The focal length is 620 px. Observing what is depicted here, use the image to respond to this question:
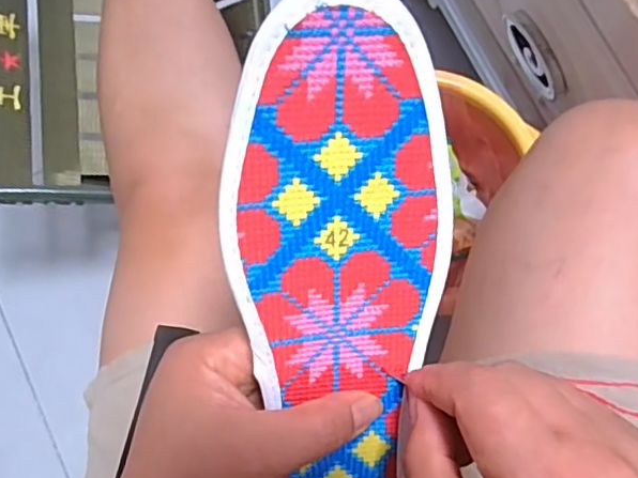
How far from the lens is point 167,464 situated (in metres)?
0.220

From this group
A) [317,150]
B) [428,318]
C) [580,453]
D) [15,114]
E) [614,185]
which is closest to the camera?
[580,453]

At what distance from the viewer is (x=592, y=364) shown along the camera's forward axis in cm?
37.9

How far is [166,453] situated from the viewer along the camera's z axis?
0.729ft

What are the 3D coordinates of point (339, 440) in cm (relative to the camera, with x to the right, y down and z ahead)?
(0.8, 7.7, 23.1)

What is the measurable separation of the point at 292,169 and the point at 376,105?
35 millimetres

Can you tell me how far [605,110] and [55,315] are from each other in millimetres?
798

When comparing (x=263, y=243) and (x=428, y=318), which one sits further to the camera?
(x=428, y=318)

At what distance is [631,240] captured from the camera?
0.389m

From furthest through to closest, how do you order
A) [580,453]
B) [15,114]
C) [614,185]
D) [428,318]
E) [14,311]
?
[14,311] > [15,114] > [614,185] > [428,318] > [580,453]

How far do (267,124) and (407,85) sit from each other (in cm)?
4.9

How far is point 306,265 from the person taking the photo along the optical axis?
0.753 feet

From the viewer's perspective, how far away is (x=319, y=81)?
206mm

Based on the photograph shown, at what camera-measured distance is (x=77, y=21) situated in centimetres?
72.1

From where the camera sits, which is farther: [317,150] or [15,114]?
[15,114]

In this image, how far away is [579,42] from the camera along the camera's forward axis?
64.5 centimetres

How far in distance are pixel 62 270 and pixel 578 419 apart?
87.1 centimetres

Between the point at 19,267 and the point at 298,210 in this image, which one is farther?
the point at 19,267

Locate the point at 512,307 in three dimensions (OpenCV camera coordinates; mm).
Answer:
(130, 47, 411)

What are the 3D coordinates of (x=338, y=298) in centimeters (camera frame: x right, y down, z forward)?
(0.8, 2.3, 23.7)

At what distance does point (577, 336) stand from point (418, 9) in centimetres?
67.9

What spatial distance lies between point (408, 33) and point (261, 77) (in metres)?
0.050

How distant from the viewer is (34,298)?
91.7 cm
